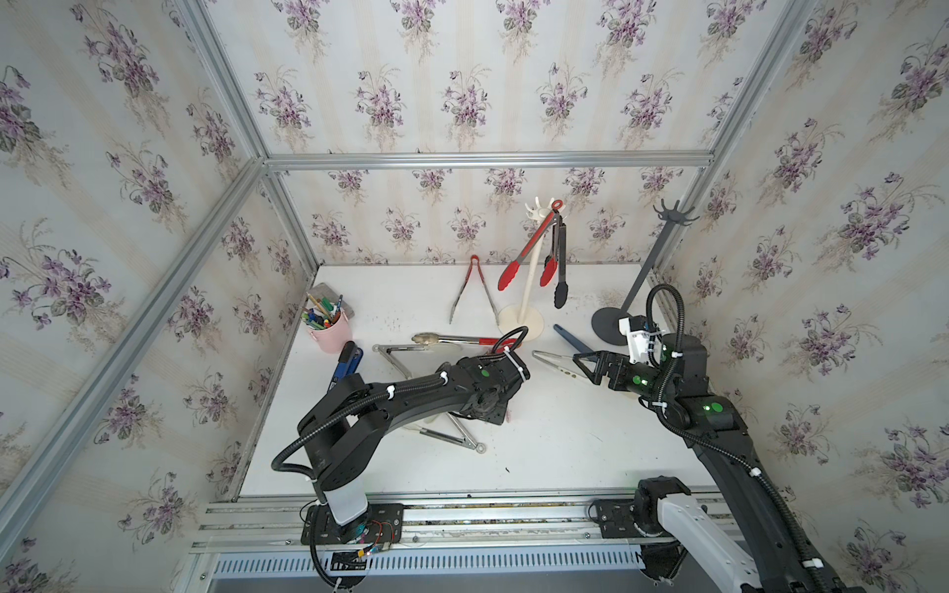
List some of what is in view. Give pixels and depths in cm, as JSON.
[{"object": "red silicone tip tongs", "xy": [510, 270], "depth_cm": 83.9}, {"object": "black silicone tip tongs", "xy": [561, 292], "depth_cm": 87.7}, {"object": "coloured pens in bucket", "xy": [322, 313], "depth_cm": 97.6}, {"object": "dark grey utensil rack stand", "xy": [606, 319], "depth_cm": 110.0}, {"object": "aluminium base rail", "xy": [549, 533], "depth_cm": 73.9}]
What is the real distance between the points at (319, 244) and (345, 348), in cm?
43.0
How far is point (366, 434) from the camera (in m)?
0.437
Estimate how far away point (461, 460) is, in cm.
84.6
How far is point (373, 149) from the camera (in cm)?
97.3
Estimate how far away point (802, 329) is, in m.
0.748
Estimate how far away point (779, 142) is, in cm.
79.0
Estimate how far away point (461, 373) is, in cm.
60.3
